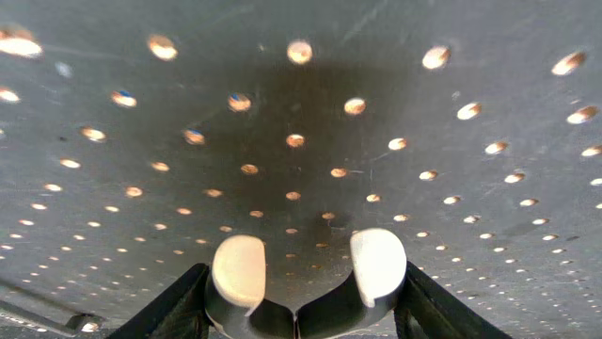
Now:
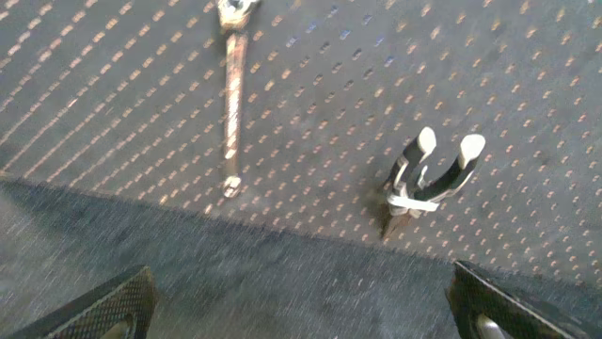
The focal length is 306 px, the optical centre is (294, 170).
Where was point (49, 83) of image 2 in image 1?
out of view
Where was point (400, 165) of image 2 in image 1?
out of view
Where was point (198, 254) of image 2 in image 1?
out of view
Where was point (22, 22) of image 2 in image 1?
out of view
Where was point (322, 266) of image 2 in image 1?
out of view
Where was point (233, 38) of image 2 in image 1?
out of view
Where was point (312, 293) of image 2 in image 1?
out of view
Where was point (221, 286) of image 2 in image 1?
out of view
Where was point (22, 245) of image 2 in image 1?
out of view
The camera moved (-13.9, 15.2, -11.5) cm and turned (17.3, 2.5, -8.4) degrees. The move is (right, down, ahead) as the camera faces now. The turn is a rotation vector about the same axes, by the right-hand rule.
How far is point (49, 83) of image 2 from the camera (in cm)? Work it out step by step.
In image 1: out of view, so can't triangulate
Depth by eye ≈ 27.3 cm
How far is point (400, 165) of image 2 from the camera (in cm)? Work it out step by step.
In image 1: out of view, so can't triangulate
Depth by eye ≈ 23.7 cm
